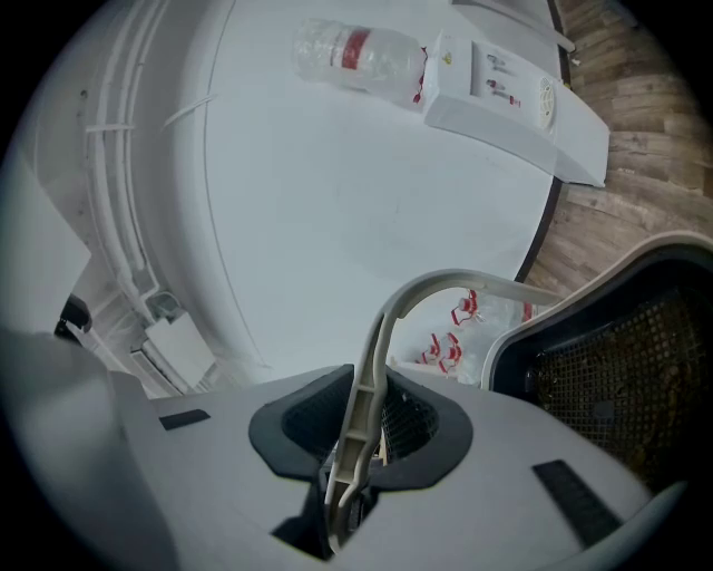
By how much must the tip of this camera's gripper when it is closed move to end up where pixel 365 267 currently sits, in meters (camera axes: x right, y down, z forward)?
(0.036, -0.129, 0.766)

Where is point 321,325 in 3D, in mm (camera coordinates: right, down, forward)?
(-267, 297, 1115)

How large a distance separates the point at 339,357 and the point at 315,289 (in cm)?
60.5

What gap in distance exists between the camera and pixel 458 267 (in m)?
0.788

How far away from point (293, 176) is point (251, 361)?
1.907 meters

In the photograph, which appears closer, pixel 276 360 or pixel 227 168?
pixel 227 168

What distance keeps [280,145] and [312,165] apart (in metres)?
0.216

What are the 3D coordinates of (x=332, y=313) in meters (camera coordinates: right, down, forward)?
(-0.178, 0.205, 1.051)

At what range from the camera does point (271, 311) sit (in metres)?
1.166

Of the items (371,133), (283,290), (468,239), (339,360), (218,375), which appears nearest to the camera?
(371,133)

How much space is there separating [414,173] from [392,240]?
317 mm

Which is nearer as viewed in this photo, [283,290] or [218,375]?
[283,290]

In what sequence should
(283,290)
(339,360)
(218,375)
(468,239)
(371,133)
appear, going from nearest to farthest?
(371,133), (468,239), (283,290), (339,360), (218,375)

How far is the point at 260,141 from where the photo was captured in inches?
25.35

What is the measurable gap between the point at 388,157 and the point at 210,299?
6.097 ft

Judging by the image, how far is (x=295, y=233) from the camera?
0.854 m

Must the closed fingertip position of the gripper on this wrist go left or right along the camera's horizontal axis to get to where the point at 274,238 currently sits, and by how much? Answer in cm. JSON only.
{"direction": "left", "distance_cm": 48.5}

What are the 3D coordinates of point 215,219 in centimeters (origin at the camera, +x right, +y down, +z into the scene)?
(-99.0, -42.8, 90.3)

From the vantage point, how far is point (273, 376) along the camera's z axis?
1.637m

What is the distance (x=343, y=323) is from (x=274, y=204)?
0.818m

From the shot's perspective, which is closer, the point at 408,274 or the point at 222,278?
the point at 408,274

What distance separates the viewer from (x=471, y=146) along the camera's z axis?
52.2 cm

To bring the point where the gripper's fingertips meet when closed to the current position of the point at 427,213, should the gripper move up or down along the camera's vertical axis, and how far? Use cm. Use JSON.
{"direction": "up", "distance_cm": 36.1}

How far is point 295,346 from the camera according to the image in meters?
1.289

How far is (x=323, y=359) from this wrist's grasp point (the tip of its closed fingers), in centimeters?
135.5

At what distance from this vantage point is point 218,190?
31.61 inches

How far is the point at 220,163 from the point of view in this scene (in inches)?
28.35
